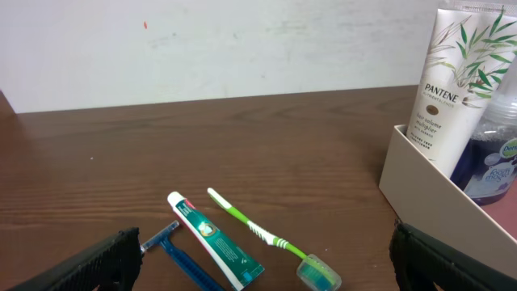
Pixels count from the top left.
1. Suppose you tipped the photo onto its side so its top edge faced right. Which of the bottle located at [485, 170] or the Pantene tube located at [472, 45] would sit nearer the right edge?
the Pantene tube
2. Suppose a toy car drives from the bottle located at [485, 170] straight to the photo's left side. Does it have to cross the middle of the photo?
yes
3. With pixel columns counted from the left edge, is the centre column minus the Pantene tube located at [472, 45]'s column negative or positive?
negative
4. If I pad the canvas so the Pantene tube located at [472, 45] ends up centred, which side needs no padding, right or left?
left
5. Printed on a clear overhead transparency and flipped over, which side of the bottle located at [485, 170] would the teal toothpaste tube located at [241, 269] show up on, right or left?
right
